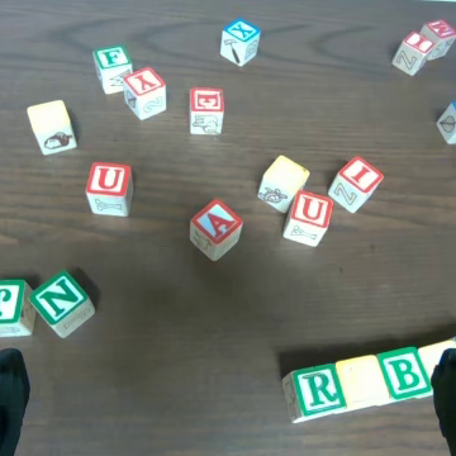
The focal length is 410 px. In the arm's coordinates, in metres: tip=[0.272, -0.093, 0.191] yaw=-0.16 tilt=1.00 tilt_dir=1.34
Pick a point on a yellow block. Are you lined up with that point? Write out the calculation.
Yellow block: pixel (364, 384)
Where the gripper would land if lowered straight down: (185, 439)
Offset right in the picture: about 0.110 m
Offset up in the picture: about 0.031 m
Picture right, in the arm's axes = (cos(yaw), sin(yaw)) = (cos(-0.16), sin(-0.16)) = (0.987, -0.159)
Picture up, in the arm's axes = (-sin(yaw), cos(yaw)) = (0.159, 0.987)
Move = offset right * picture right + offset up * picture up = 0.110 * (0.987, -0.159) + 0.031 * (0.159, 0.987) = (0.113, 0.013) m
New position = tip + move = (0.272, -0.093) + (0.113, 0.013) = (0.385, -0.080) m
Distance to move = sqrt(0.113^2 + 0.013^2) = 0.114 m
Lined up (within 0.02 m)? 0.114 >= 0.02, so no
